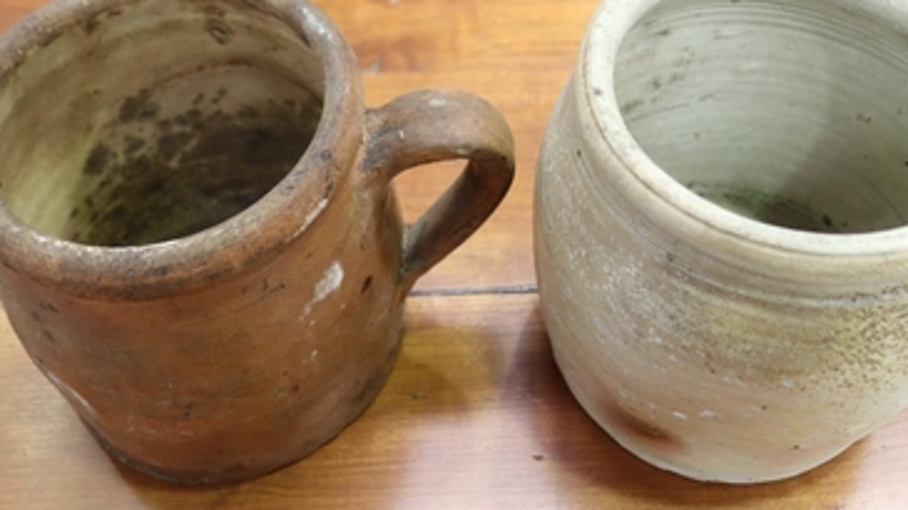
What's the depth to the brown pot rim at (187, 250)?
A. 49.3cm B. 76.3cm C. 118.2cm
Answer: A.
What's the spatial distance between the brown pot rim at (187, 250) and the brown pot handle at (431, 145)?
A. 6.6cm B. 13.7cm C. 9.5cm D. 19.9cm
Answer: C.
